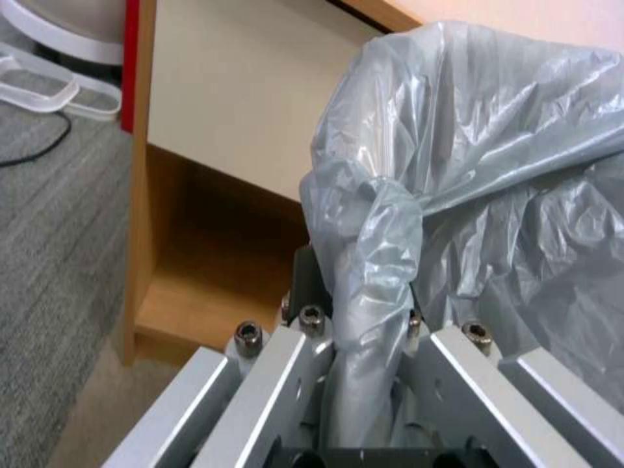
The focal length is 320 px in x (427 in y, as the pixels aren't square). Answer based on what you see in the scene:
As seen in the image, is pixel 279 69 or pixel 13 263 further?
pixel 13 263

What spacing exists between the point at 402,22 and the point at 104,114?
0.820 meters

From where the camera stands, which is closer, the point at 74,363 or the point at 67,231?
the point at 74,363

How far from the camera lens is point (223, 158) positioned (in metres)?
0.312

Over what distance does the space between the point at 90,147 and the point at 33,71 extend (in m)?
0.259

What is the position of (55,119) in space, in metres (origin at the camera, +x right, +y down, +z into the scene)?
(-0.589, -0.196, 0.721)

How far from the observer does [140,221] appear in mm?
347

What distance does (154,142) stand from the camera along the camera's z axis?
11.90 inches

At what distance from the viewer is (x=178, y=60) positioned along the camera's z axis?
10.53 inches

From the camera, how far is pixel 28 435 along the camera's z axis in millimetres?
362

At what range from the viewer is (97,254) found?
54.7 centimetres

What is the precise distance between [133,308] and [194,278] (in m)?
0.107

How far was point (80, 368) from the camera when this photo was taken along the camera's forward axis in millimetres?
425

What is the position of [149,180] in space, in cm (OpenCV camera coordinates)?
(-17.5, -4.3, 34.1)

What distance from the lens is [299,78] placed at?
278 mm

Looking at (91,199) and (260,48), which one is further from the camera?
(91,199)

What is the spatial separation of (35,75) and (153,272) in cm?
64.8

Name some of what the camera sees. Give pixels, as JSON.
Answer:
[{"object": "bag", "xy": [487, 162]}]
